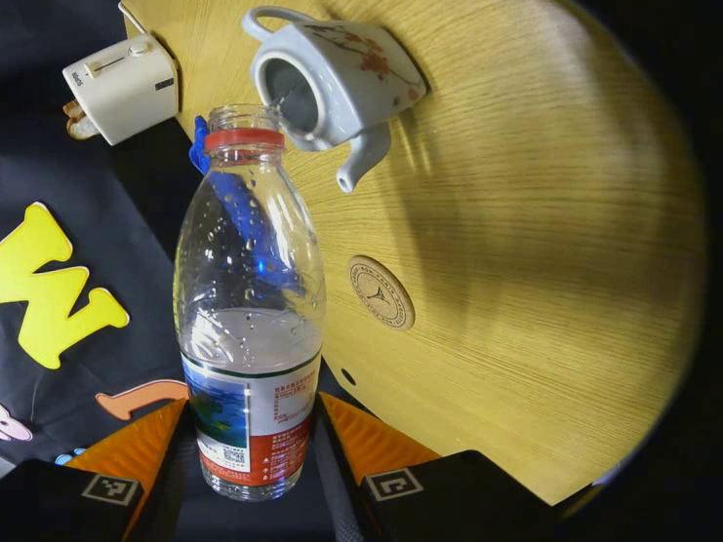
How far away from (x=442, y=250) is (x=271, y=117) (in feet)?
0.51

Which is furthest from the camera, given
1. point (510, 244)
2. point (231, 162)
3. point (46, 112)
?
point (46, 112)

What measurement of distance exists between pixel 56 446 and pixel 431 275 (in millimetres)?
1075

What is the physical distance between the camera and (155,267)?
1.758ft

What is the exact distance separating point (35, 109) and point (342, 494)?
876 millimetres

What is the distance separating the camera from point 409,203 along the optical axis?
21.5 centimetres

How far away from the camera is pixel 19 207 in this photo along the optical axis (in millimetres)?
341

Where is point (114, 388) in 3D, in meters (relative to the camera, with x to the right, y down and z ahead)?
(-0.554, 0.330, 0.514)

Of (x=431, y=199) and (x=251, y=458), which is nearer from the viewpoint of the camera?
(x=251, y=458)

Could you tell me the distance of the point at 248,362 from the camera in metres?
0.09

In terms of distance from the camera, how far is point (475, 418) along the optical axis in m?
0.30

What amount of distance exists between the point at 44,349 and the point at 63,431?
1.045 ft

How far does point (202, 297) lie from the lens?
9.1 cm

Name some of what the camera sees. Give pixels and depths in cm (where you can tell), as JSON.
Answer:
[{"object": "lidless teapot", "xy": [331, 86], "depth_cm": 9.5}, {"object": "tilted water bottle", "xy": [250, 305]}]

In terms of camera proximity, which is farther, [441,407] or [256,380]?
[441,407]

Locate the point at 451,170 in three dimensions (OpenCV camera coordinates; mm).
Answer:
(55, -63, 167)

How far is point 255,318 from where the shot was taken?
94mm

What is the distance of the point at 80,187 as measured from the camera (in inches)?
16.59
